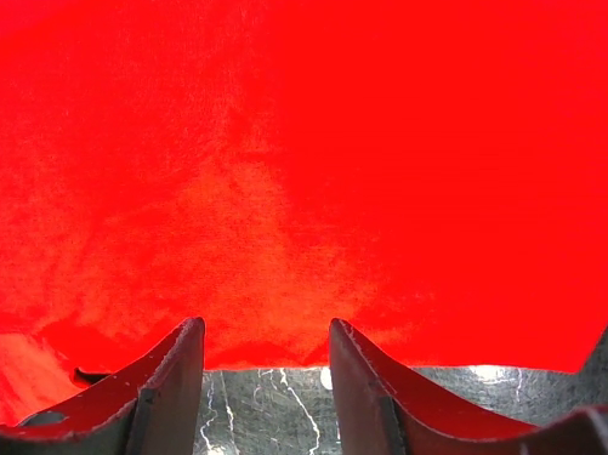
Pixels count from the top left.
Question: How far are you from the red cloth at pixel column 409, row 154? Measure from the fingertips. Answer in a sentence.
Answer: Right now, the red cloth is 12.4 centimeters from the gripper tips.

